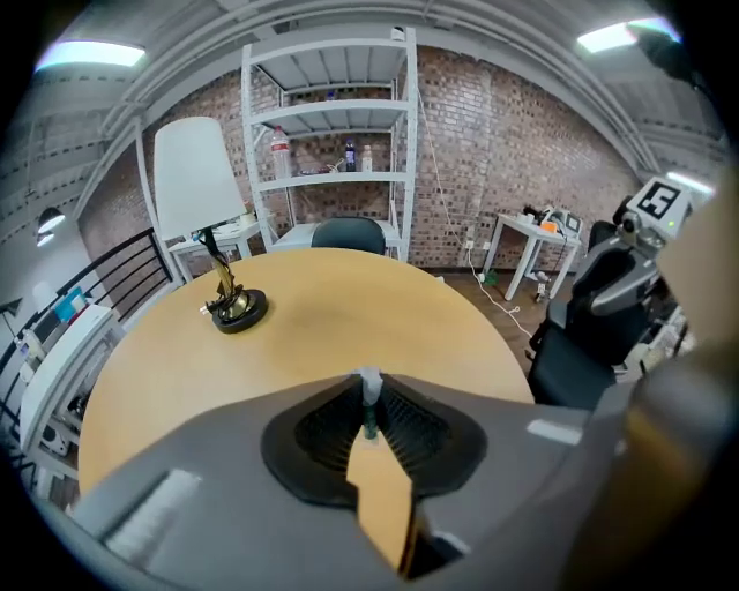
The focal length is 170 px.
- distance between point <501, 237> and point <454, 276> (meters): 0.79
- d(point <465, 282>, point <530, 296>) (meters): 0.86
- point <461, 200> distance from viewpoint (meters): 1.60
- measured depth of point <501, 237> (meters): 1.81
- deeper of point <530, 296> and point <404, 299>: point <530, 296>
